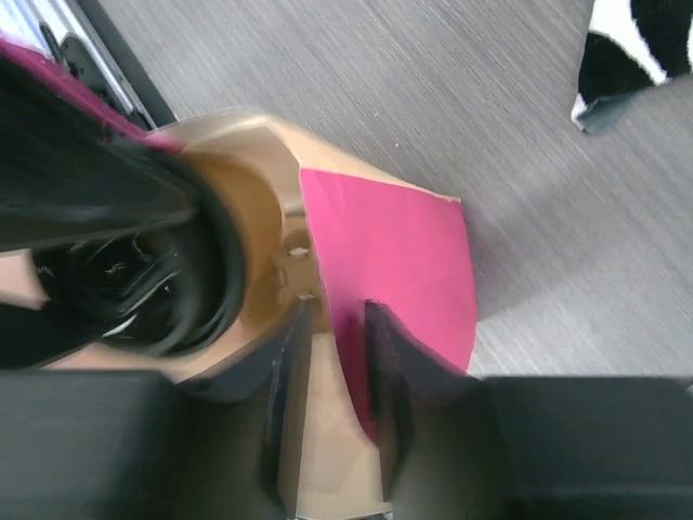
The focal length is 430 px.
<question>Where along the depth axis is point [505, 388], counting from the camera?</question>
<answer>3.7 cm</answer>
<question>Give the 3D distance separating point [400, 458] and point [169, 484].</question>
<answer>4.9 cm</answer>
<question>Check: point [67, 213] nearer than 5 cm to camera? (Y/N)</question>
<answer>N</answer>
